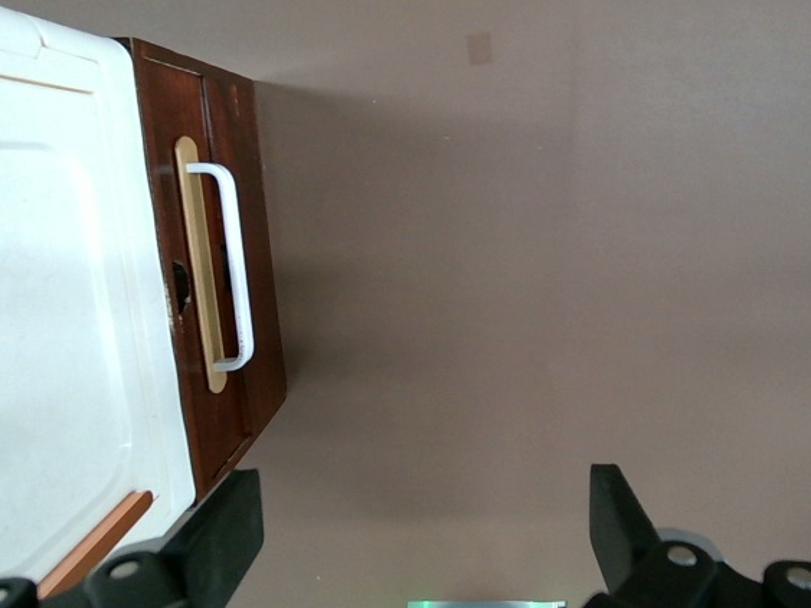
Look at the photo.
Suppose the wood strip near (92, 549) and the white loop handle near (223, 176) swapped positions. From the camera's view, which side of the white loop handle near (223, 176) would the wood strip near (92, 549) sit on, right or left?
right
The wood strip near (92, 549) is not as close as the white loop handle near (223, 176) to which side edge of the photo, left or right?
right
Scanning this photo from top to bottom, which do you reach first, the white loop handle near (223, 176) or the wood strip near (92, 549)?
the white loop handle
